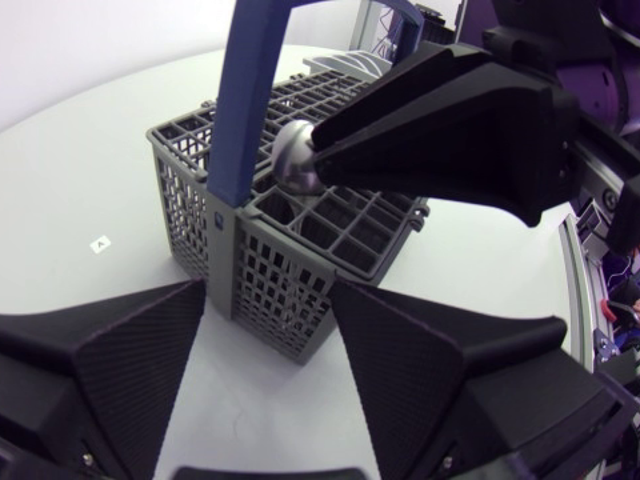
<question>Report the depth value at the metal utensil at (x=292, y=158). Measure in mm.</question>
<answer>~122 mm</answer>
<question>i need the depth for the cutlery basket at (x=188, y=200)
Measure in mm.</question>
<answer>~147 mm</answer>
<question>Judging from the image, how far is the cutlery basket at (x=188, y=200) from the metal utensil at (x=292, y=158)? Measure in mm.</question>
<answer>~64 mm</answer>
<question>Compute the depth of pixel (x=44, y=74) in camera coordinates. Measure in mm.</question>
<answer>~293 mm</answer>
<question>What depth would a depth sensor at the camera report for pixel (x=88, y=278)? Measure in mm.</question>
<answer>~192 mm</answer>
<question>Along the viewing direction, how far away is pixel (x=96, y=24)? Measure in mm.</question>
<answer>~326 mm</answer>
